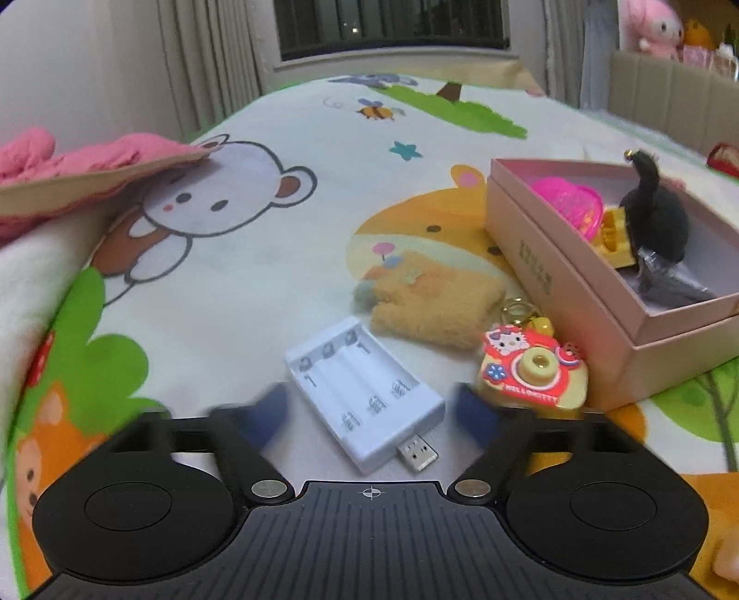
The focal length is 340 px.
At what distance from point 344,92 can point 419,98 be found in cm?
13.6

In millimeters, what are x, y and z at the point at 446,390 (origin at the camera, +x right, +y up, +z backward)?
(38, -43, -170)

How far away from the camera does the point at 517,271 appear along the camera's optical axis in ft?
0.76

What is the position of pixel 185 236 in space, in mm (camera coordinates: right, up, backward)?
(-167, 62, -274)

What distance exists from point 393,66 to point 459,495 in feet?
6.85

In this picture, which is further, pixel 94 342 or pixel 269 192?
pixel 269 192

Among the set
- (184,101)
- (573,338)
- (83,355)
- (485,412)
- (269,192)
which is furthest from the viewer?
(184,101)

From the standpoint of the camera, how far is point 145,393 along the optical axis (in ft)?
0.57

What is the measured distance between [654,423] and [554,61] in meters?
2.28

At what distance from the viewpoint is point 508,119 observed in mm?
541

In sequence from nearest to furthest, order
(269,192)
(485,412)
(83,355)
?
(485,412) → (83,355) → (269,192)

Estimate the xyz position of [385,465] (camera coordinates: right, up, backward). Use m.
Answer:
(0.006, -0.072, -0.143)

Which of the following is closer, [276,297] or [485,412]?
[485,412]

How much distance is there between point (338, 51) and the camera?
154.8 cm

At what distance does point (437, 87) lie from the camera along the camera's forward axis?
0.58 m

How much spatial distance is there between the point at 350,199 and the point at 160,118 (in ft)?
5.01

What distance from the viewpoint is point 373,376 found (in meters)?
0.17

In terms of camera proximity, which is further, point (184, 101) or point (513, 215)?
point (184, 101)

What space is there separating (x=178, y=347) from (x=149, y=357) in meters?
0.02

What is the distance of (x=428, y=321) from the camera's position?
19.0 centimetres

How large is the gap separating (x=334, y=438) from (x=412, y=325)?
0.08 metres

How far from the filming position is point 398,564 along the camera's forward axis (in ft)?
0.14

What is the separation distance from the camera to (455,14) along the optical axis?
58.31 inches
